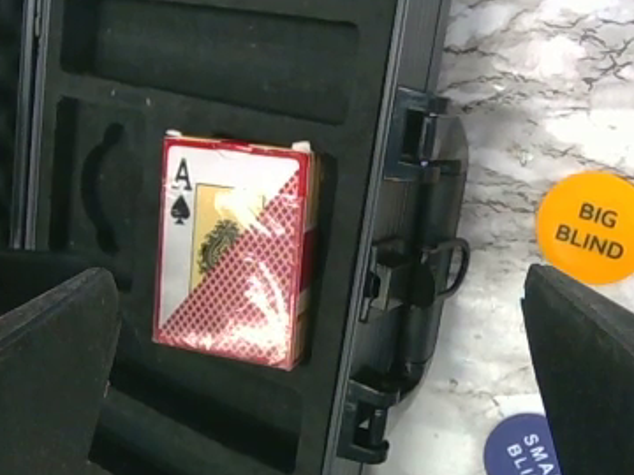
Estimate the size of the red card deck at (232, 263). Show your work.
Real span ≈ 9.1 cm
Opposite edges: (225, 356), (243, 142)
Span in pixels = √((243 - 225)² + (356 - 142)²) = 215 px
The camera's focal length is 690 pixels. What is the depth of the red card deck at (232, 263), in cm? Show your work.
Depth = focal length · real span / span in pixels = 690 · 9.1 / 215 = 29.2 cm
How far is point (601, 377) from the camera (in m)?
0.103
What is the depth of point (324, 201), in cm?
28.6
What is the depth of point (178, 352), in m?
0.363
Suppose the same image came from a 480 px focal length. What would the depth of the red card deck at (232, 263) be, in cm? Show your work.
Depth = focal length · real span / span in pixels = 480 · 9.1 / 215 = 20.3 cm
